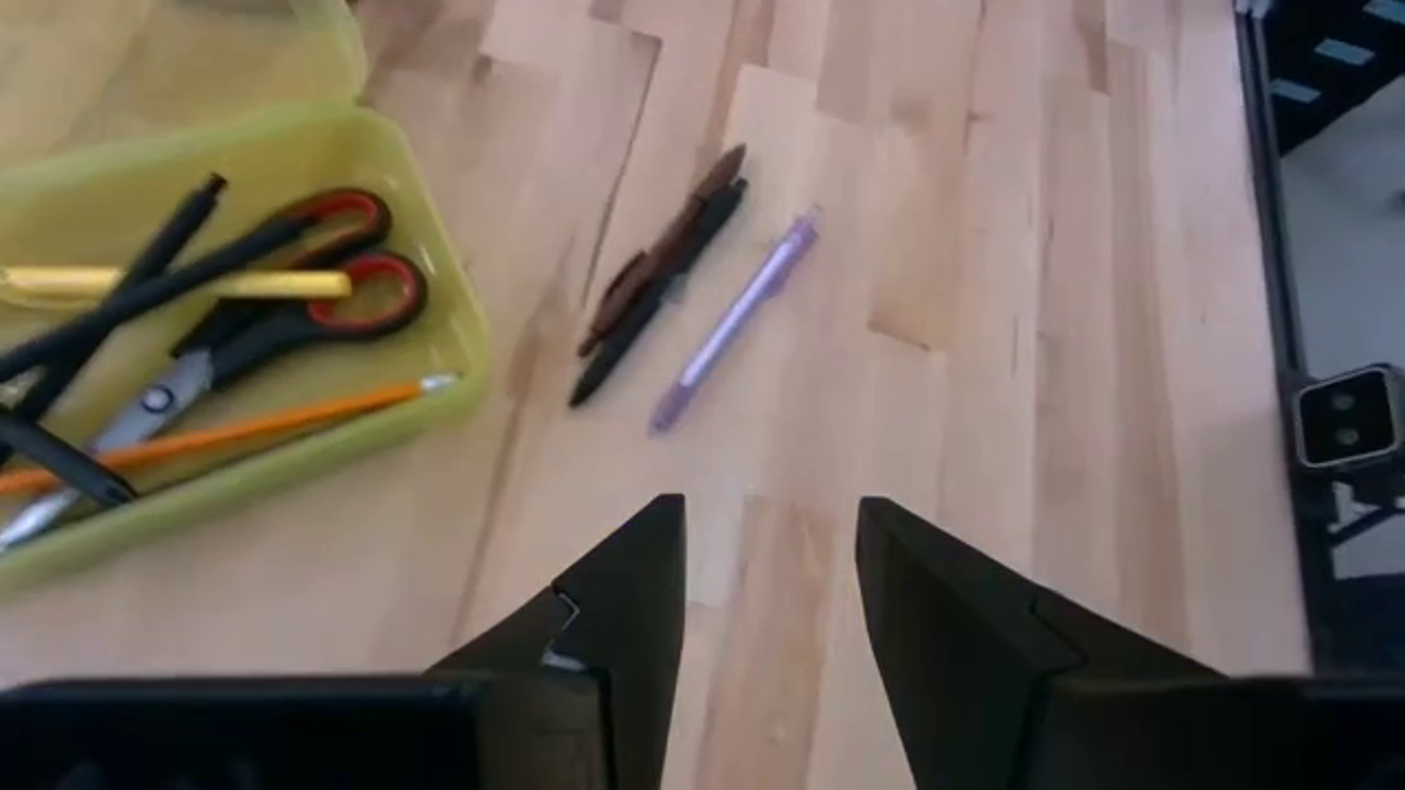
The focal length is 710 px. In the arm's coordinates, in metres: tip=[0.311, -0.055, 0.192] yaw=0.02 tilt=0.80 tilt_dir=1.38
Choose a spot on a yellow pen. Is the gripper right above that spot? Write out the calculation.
Yellow pen: at (286, 286)
Going straight down, the gripper lands at: (637, 646)
Error right in the image ~ -0.147 m
Error up in the image ~ 0.130 m
Image right, in the arm's axes = (cos(yaw), sin(yaw)) = (cos(0.02), sin(0.02)) = (1.000, 0.020)
Image up, in the arm's axes = (-sin(yaw), cos(yaw)) = (-0.020, 1.000)
Move = error right * image right + error up * image up = -0.147 * (1.000, 0.020) + 0.130 * (-0.020, 1.000) = (-0.150, 0.127) m
New position = tip + move = (0.311, -0.055) + (-0.150, 0.127) = (0.161, 0.072) m
Length of the move = sqrt((-0.150)**2 + 0.127**2) = 0.197 m
Lined up (within 0.02 m)? 0.197 >= 0.02, so no
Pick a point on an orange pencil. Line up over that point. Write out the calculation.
Orange pencil: at (242, 429)
Going straight down, the gripper lands at: (637, 646)
Error right in the image ~ -0.157 m
Error up in the image ~ 0.076 m
Image right, in the arm's axes = (cos(yaw), sin(yaw)) = (cos(0.02), sin(0.02)) = (1.000, 0.020)
Image up, in the arm's axes = (-sin(yaw), cos(yaw)) = (-0.020, 1.000)
Move = error right * image right + error up * image up = -0.157 * (1.000, 0.020) + 0.076 * (-0.020, 1.000) = (-0.159, 0.073) m
New position = tip + move = (0.311, -0.055) + (-0.159, 0.073) = (0.152, 0.018) m
Length of the move = sqrt((-0.159)**2 + 0.073**2) = 0.175 m
Already lined up (within 0.02 m)? 0.175 >= 0.02, so no
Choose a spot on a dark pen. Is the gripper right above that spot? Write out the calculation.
Dark pen: at (659, 275)
Going straight down, the gripper lands at: (637, 646)
Error right in the image ~ 0.002 m
Error up in the image ~ 0.164 m
Image right, in the arm's axes = (cos(yaw), sin(yaw)) = (cos(0.02), sin(0.02)) = (1.000, 0.020)
Image up, in the arm's axes = (-sin(yaw), cos(yaw)) = (-0.020, 1.000)
Move = error right * image right + error up * image up = 0.002 * (1.000, 0.020) + 0.164 * (-0.020, 1.000) = (-0.001, 0.164) m
New position = tip + move = (0.311, -0.055) + (-0.001, 0.164) = (0.310, 0.109) m
Length of the move = sqrt((-0.001)**2 + 0.164**2) = 0.164 m
Lined up (within 0.02 m)? 0.164 >= 0.02, so no
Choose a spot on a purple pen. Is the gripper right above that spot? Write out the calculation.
Purple pen: at (736, 319)
Going straight down, the gripper lands at: (637, 646)
Error right in the image ~ 0.040 m
Error up in the image ~ 0.145 m
Image right, in the arm's axes = (cos(yaw), sin(yaw)) = (cos(0.02), sin(0.02)) = (1.000, 0.020)
Image up, in the arm's axes = (-sin(yaw), cos(yaw)) = (-0.020, 1.000)
Move = error right * image right + error up * image up = 0.040 * (1.000, 0.020) + 0.145 * (-0.020, 1.000) = (0.037, 0.146) m
New position = tip + move = (0.311, -0.055) + (0.037, 0.146) = (0.348, 0.091) m
Length of the move = sqrt(0.037**2 + 0.146**2) = 0.151 m
Lined up (within 0.02 m)? 0.151 >= 0.02, so no
